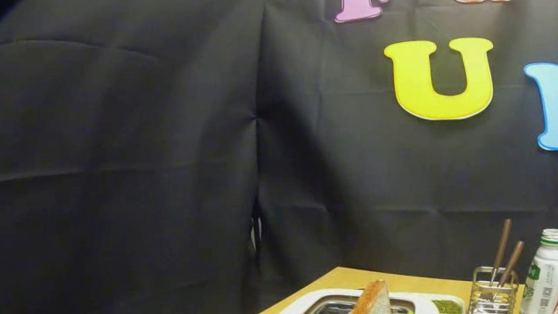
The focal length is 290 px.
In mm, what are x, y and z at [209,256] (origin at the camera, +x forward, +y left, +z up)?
(740, 206, -300)

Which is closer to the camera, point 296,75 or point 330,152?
point 330,152

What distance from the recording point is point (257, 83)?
95.4 cm

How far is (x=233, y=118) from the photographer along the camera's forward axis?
869 mm

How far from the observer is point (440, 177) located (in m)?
0.644

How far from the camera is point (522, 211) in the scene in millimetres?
501

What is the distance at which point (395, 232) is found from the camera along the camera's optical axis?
0.678 m

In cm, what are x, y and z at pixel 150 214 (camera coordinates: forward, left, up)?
(64.5, 32.4, -13.9)

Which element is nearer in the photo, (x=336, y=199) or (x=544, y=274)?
(x=544, y=274)

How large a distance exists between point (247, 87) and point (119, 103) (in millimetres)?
426

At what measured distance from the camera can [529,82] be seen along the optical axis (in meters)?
0.530

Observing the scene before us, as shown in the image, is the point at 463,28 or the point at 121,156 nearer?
the point at 121,156

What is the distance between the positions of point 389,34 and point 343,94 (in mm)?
286

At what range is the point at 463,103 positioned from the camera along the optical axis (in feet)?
2.107

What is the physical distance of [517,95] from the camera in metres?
0.551

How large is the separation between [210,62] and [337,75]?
0.385 metres

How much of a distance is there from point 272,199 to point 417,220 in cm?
44.2
